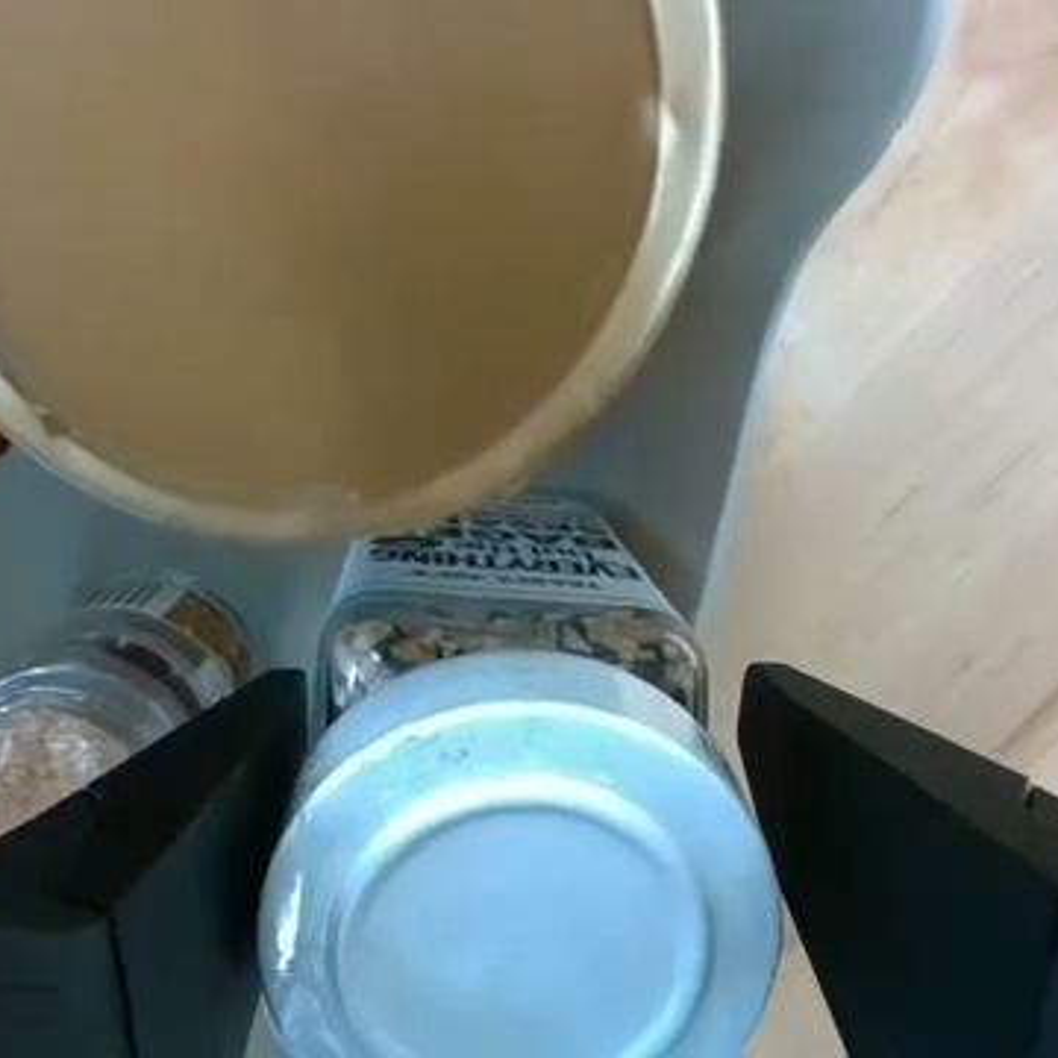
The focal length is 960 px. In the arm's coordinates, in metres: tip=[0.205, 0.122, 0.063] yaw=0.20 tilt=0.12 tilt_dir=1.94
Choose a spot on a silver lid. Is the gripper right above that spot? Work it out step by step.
Silver lid: pixel (518, 880)
Where the gripper would land: (531, 703)
Gap right in the image ≈ -0.003 m
Gap up in the image ≈ 0.001 m
Image right, in the arm's axes = (cos(yaw), sin(yaw)) = (cos(0.20), sin(0.20)) = (0.980, 0.199)
Image up, in the arm's axes = (-sin(yaw), cos(yaw)) = (-0.199, 0.980)
Move = gap right × image right + gap up × image up = -0.003 × (0.980, 0.199) + 0.001 × (-0.199, 0.980) = (-0.003, 0.000) m
Goal = tip + move = (0.205, 0.122) + (-0.003, 0.000) = (0.202, 0.122) m
Distance to move = √((-0.003)² + 0.000²) = 0.003 m
Lined up (within 0.02 m)? 0.003 < 0.02, so yes
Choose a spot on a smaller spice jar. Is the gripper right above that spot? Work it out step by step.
Smaller spice jar: pixel (83, 706)
Where the gripper would land: (531, 703)
Gap right in the image ≈ -0.064 m
Gap up in the image ≈ -0.014 m
Image right, in the arm's axes = (cos(yaw), sin(yaw)) = (cos(0.20), sin(0.20)) = (0.980, 0.199)
Image up, in the arm's axes = (-sin(yaw), cos(yaw)) = (-0.199, 0.980)
Move = gap right × image right + gap up × image up = -0.064 × (0.980, 0.199) + (-0.014) × (-0.199, 0.980) = (-0.060, -0.026) m
Goal = tip + move = (0.205, 0.122) + (-0.060, -0.026) = (0.145, 0.096) m
Distance to move = √((-0.060)² + (-0.026)²) = 0.065 m
Lined up (within 0.02 m)? 0.065 ≥ 0.02, so no
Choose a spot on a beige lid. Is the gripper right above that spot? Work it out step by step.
Beige lid: pixel (277, 218)
Where the gripper would land: (531, 703)
Gap right in the image ≈ -0.021 m
Gap up in the image ≈ 0.049 m
Image right, in the arm's axes = (cos(yaw), sin(yaw)) = (cos(0.20), sin(0.20)) = (0.980, 0.199)
Image up, in the arm's axes = (-sin(yaw), cos(yaw)) = (-0.199, 0.980)
Move = gap right × image right + gap up × image up = -0.021 × (0.980, 0.199) + 0.049 × (-0.199, 0.980) = (-0.030, 0.044) m
Goal = tip + move = (0.205, 0.122) + (-0.030, 0.044) = (0.175, 0.166) m
Distance to move = √((-0.030)² + 0.044²) = 0.053 m
Lined up (within 0.02 m)? 0.053 ≥ 0.02, so no
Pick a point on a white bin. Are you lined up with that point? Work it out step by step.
White bin: pixel (724, 260)
Where the gripper would land: (531, 703)
Gap right in the image ≈ 0.039 m
Gap up in the image ≈ 0.052 m
Image right, in the arm's axes = (cos(yaw), sin(yaw)) = (cos(0.20), sin(0.20)) = (0.980, 0.199)
Image up, in the arm's axes = (-sin(yaw), cos(yaw)) = (-0.199, 0.980)
Move = gap right × image right + gap up × image up = 0.039 × (0.980, 0.199) + 0.052 × (-0.199, 0.980) = (0.028, 0.059) m
Goal = tip + move = (0.205, 0.122) + (0.028, 0.059) = (0.233, 0.181) m
Distance to move = √(0.028² + 0.059²) = 0.065 m
Lined up (within 0.02 m)? 0.065 ≥ 0.02, so no
